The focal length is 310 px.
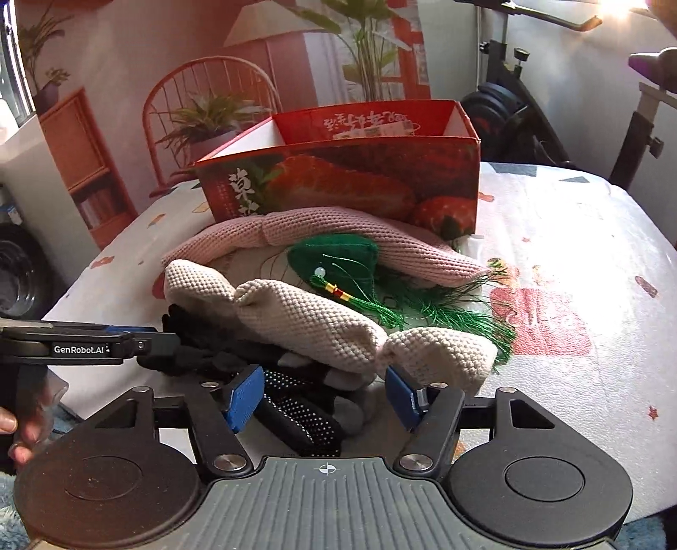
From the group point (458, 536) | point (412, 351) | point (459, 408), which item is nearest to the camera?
point (458, 536)

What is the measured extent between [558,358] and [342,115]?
0.446 meters

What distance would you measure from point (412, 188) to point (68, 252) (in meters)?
1.553

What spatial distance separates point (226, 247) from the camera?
304mm

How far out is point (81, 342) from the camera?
0.149 meters

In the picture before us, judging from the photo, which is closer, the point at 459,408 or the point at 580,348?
the point at 459,408

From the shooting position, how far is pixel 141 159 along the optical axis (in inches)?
31.15

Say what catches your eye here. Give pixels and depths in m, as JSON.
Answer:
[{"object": "cream knitted roll", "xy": [321, 325], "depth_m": 0.210}, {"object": "green tasselled ornament", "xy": [338, 258], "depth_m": 0.235}, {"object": "open red strawberry box", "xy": [350, 186], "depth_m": 0.293}, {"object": "black dotted glove", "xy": [300, 416], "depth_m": 0.195}, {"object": "pink knitted roll", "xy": [331, 221], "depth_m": 0.262}]

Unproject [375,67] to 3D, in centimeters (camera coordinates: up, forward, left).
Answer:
(69.9, 77.9, -16.1)

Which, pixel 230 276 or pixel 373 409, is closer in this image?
pixel 373 409

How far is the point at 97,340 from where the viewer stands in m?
0.159

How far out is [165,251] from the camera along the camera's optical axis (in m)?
0.456

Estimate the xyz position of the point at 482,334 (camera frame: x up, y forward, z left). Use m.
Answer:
(-0.030, 0.224, -0.124)

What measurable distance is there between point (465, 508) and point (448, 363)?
0.126m

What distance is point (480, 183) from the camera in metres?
0.432

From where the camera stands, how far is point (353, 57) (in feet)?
2.447

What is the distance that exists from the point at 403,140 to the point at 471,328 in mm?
168

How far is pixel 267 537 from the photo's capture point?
0.038 metres
